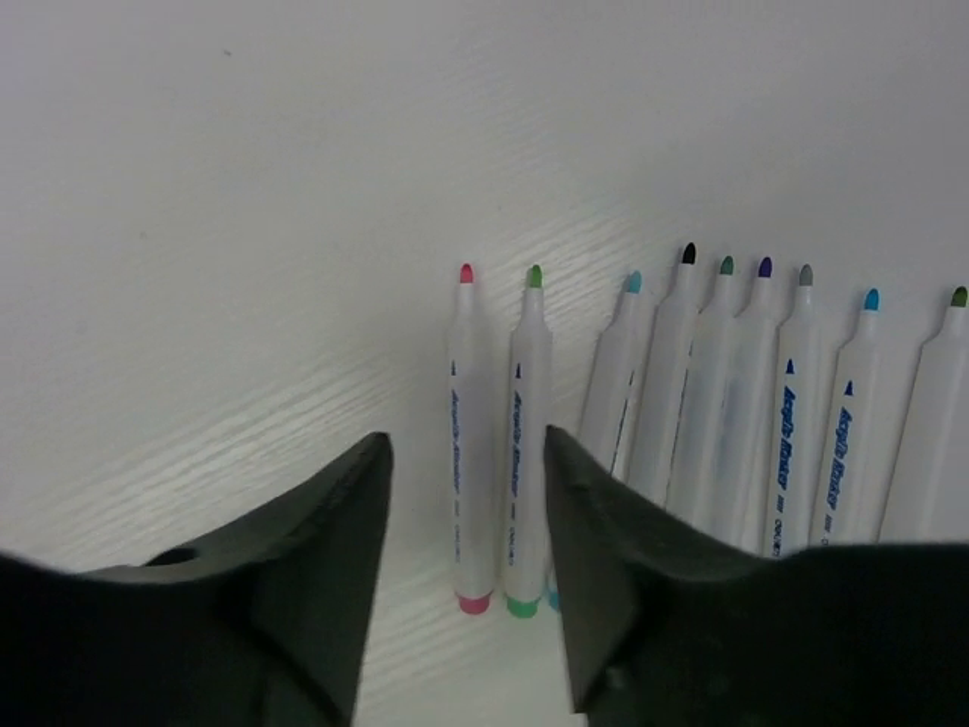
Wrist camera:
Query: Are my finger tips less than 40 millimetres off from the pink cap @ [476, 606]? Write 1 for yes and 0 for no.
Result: 0
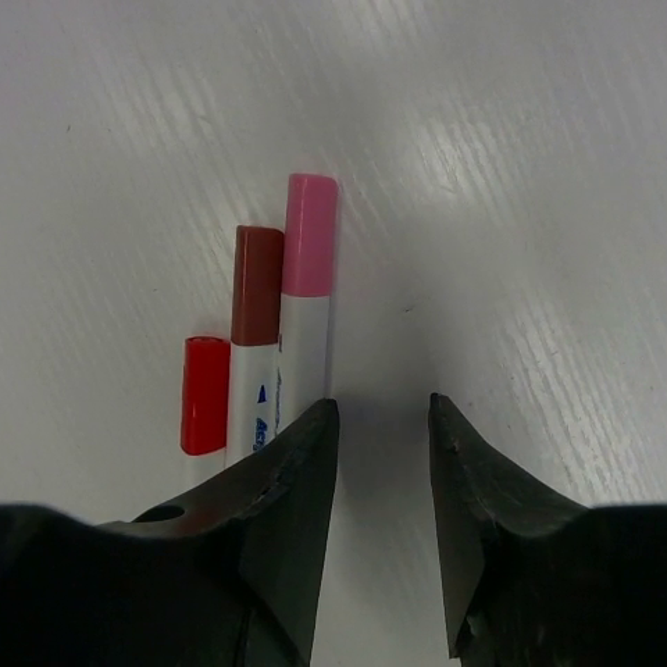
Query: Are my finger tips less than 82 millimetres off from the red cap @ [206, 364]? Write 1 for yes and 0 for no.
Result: 1
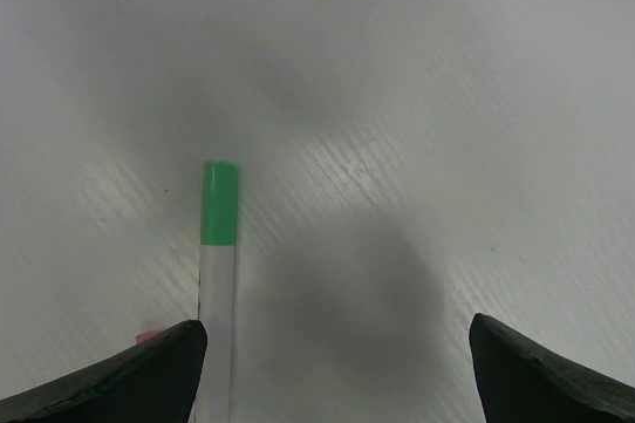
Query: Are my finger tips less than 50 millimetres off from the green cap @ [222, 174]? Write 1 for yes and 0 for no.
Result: 0
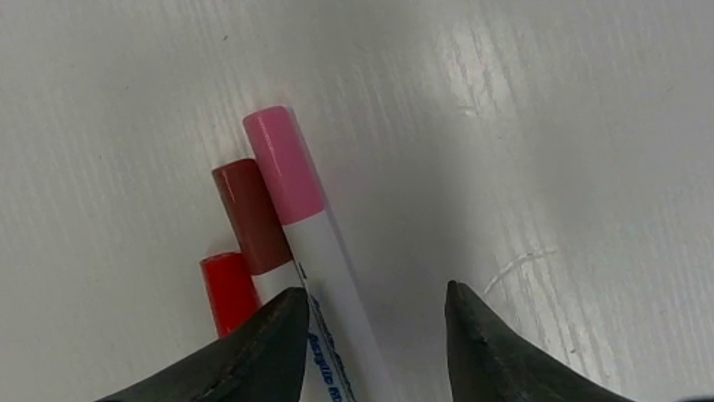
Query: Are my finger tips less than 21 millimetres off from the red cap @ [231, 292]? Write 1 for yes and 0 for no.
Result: 0
